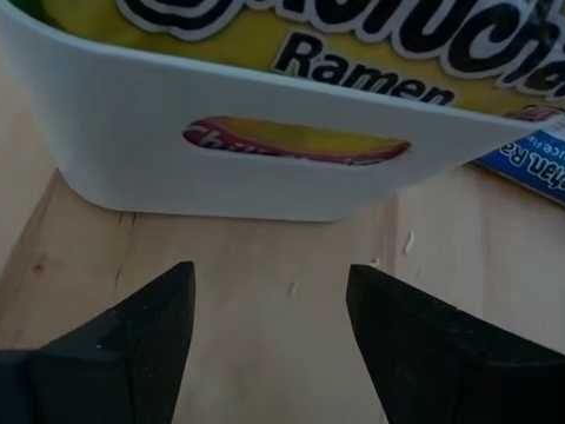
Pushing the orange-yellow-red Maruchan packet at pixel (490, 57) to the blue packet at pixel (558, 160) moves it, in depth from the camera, farther
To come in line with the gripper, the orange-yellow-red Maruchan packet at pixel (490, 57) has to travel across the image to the left.
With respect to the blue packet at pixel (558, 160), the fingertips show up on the left side of the frame.
